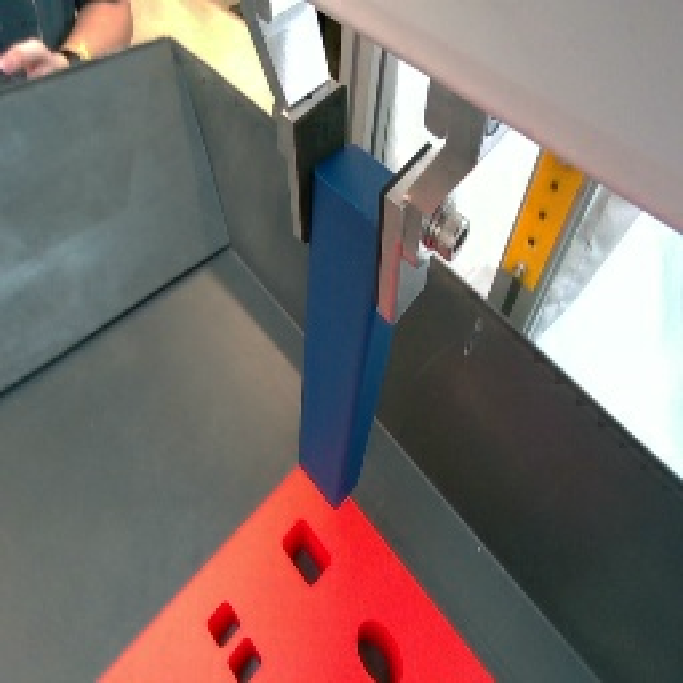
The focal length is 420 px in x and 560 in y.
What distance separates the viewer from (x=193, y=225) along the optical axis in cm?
52.9

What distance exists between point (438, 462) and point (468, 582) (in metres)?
0.082

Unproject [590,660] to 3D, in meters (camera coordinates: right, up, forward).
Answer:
(0.210, -0.196, 0.337)

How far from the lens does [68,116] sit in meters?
0.459

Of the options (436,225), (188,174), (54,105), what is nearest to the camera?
(436,225)

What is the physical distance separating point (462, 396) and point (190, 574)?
0.262m

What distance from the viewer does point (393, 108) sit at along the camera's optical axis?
0.437 metres

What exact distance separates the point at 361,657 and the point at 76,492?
0.911ft

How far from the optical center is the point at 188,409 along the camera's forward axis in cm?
43.1

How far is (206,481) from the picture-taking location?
1.296ft

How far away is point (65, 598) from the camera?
338 millimetres

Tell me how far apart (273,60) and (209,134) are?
452 millimetres

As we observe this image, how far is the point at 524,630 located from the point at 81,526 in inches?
15.39

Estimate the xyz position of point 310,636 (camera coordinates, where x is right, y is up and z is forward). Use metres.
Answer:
(-0.016, -0.157, 0.294)

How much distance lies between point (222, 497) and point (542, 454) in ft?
0.918

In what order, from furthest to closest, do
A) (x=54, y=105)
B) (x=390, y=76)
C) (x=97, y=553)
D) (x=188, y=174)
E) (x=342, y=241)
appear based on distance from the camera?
(x=188, y=174), (x=54, y=105), (x=390, y=76), (x=97, y=553), (x=342, y=241)

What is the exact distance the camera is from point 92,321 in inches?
18.29

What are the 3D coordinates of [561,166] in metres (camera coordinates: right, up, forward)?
(0.161, 0.093, 0.292)

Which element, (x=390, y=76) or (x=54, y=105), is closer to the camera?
(x=390, y=76)

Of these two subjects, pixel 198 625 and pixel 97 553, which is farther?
pixel 97 553

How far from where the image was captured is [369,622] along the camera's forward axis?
0.304 m

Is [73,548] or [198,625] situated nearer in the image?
[198,625]

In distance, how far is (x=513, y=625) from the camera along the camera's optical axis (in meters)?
0.352
